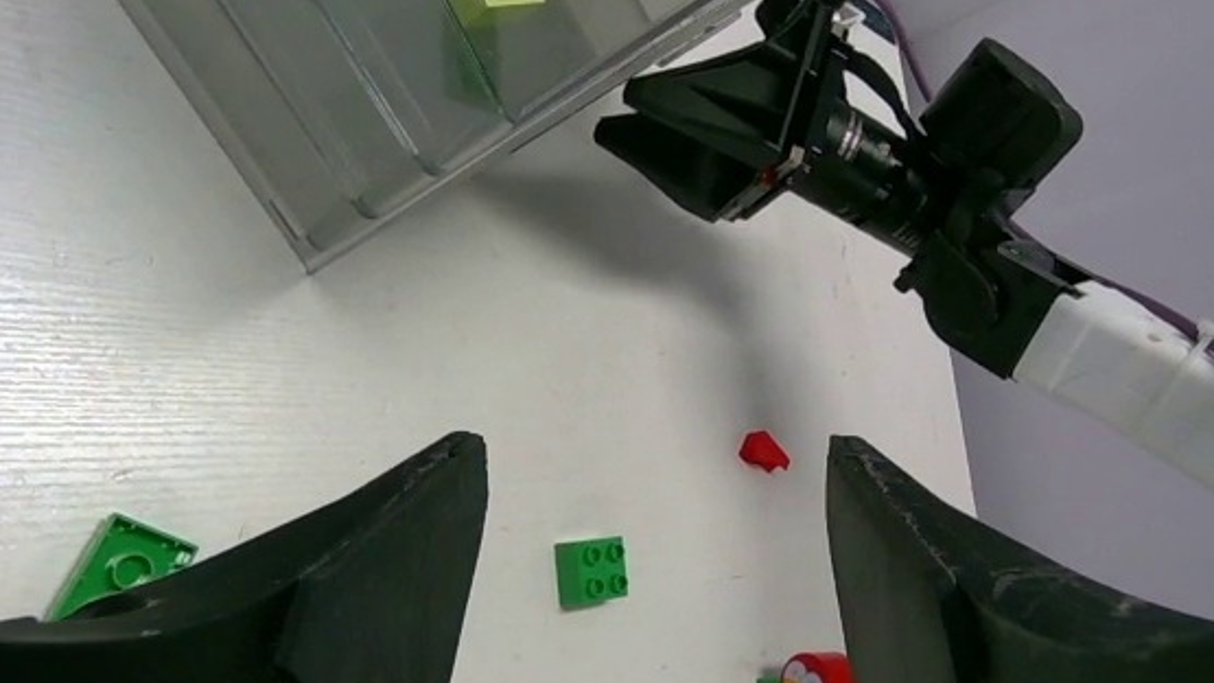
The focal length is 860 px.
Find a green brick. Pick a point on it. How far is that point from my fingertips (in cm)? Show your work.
Where the fingertips would meet: pixel (652, 453), depth ≈ 14.9 cm
Green brick: pixel (591, 568), depth ≈ 44.3 cm
Forward = object depth - fingertip depth = 44.3 - 14.9 = 29.4 cm
Right of the fingertips ≈ -4.2 cm
Down from the fingertips ≈ 9.2 cm
Straight-line distance = sqrt(forward^2 + right^2 + down^2) = sqrt(29.4^2 + (-4.2)^2 + 9.2^2) = 31.1 cm
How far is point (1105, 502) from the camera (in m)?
0.779
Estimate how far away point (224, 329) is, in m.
0.354
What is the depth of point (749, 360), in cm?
60.3
